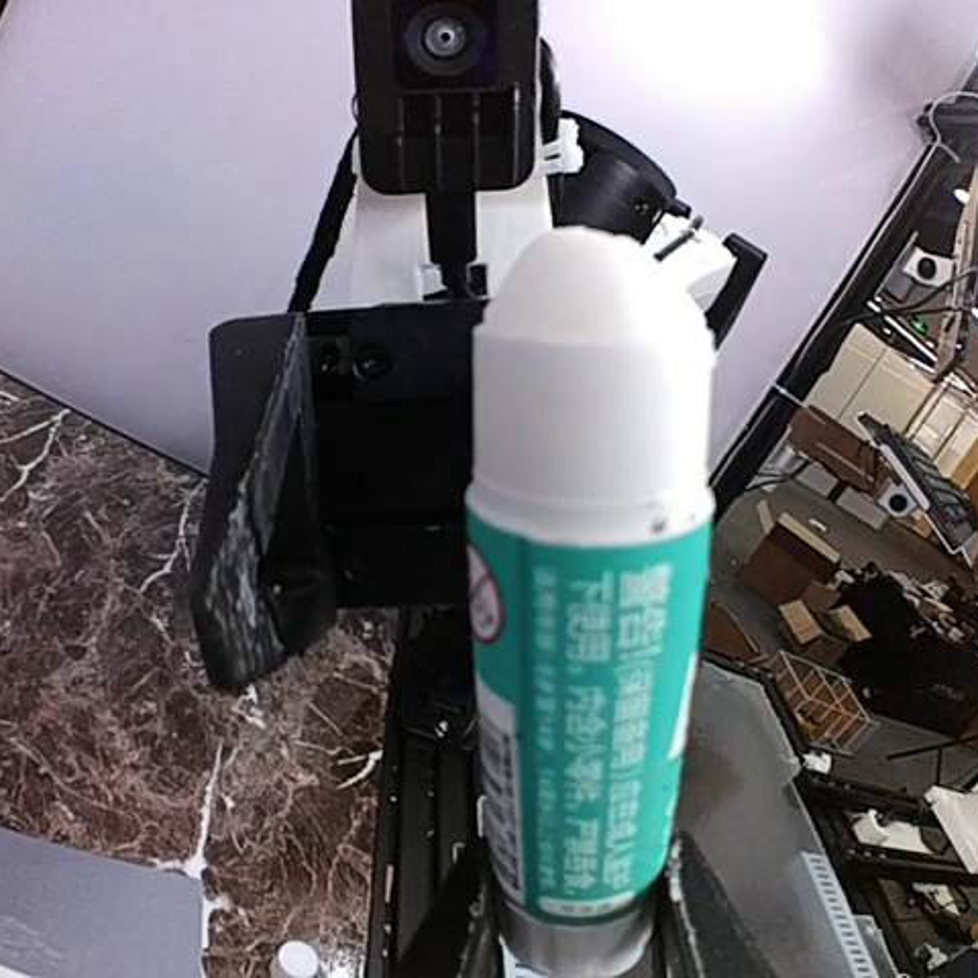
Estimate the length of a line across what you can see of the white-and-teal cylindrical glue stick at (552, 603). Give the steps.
Physical span: about 2.1 cm
Edges: (471, 603), (701, 603)
Span in pixels = 701 - 471 = 230 px
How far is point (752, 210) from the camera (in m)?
0.675
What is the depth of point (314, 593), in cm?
13.1
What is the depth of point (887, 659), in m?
3.128
